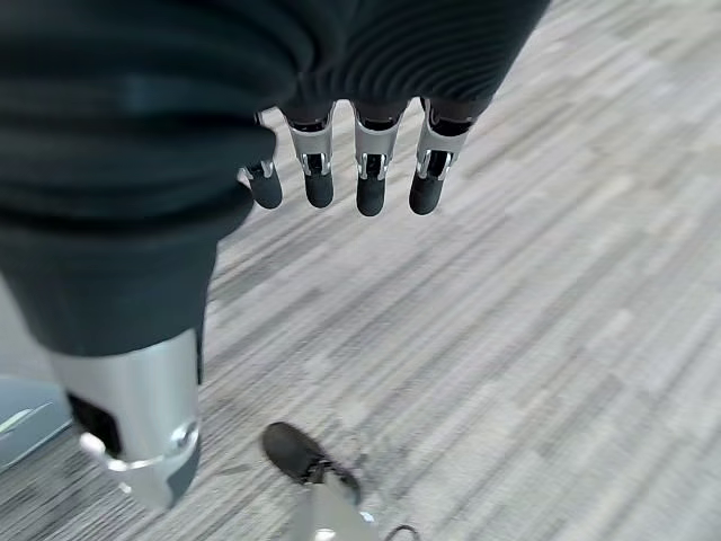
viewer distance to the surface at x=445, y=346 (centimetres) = 68.3
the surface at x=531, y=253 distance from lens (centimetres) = 76.5
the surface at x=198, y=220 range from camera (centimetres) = 6.5
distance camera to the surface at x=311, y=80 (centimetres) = 9.1
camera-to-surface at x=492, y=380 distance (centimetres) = 66.5
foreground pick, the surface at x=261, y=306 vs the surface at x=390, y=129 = surface at x=390, y=129
